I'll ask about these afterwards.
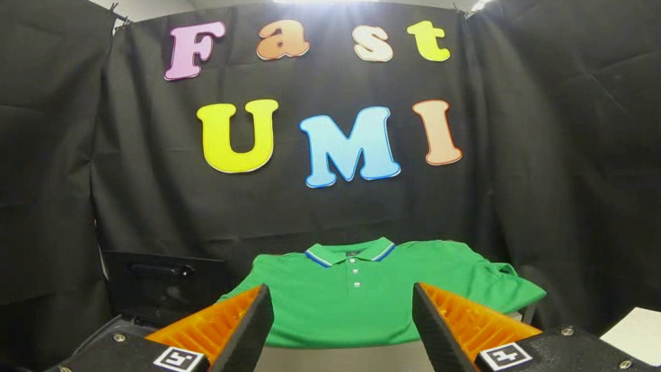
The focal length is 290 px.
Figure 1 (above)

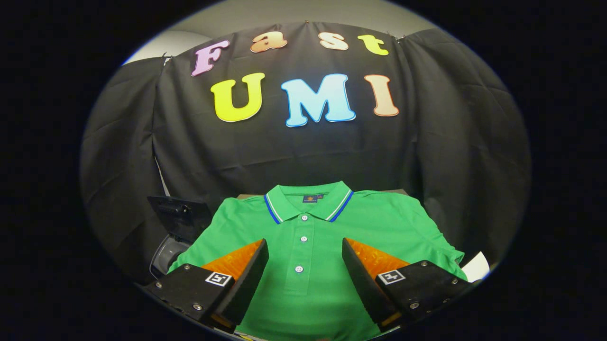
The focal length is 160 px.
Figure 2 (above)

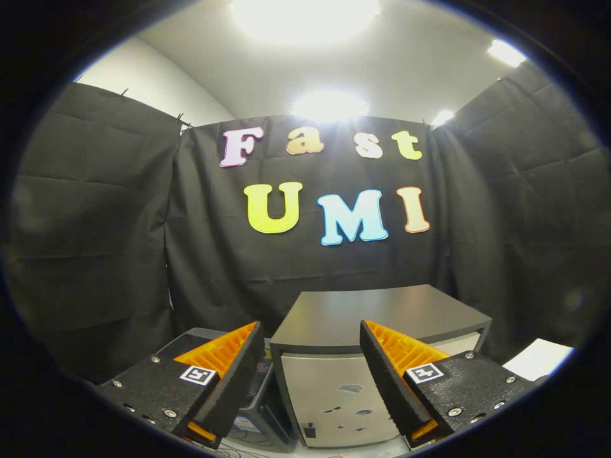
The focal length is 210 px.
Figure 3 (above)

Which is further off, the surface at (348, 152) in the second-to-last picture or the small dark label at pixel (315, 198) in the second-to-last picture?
The surface at (348, 152) in the second-to-last picture
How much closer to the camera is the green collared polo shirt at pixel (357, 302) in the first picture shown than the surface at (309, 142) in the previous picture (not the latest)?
43.6 cm
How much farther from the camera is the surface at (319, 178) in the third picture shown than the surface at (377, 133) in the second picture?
43.1 cm
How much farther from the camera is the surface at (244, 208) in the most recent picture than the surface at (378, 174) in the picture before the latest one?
32.7 cm
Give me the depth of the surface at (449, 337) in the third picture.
21.9 cm
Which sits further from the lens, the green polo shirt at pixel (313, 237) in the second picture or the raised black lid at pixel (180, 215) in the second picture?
The raised black lid
